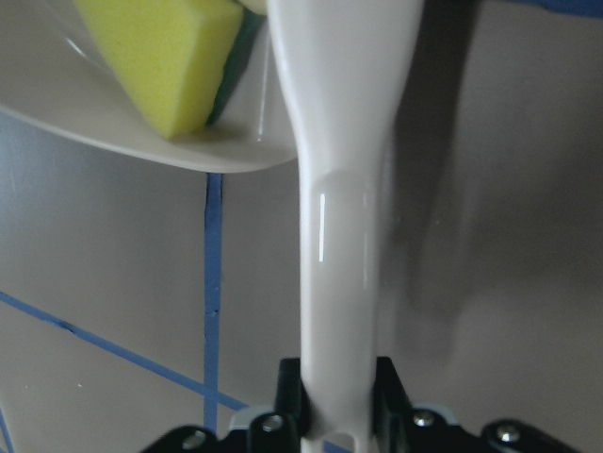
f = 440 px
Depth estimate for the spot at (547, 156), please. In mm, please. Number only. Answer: 145
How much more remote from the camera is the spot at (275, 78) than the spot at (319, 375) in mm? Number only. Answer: 47
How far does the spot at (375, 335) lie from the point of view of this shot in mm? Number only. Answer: 130
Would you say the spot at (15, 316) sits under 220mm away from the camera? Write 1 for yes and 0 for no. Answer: 0
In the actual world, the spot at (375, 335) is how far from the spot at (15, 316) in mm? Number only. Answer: 329
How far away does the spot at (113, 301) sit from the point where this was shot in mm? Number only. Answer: 279
